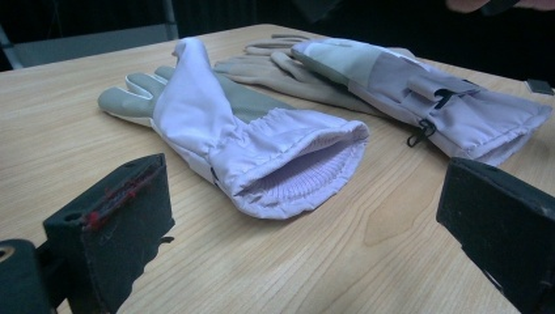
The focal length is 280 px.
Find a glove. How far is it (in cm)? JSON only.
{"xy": [478, 122], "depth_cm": 20.2}
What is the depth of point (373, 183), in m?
0.20
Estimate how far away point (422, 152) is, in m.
0.23
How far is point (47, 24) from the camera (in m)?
0.82
